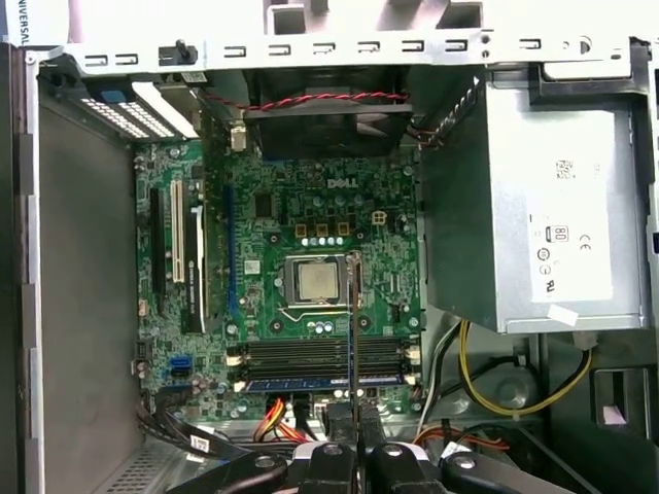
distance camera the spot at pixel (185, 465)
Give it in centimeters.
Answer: 31.3 centimeters
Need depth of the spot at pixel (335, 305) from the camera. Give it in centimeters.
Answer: 34.8 centimeters
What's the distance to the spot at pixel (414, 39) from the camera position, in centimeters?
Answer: 20.0 centimeters
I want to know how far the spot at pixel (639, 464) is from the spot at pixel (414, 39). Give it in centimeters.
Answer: 26.1 centimeters
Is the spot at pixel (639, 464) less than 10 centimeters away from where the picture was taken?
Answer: no
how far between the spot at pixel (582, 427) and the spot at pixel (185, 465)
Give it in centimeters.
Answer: 29.5 centimeters
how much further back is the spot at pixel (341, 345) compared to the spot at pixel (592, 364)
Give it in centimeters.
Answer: 6.3 centimeters
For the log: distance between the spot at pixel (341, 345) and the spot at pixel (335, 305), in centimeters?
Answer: 3.4 centimeters
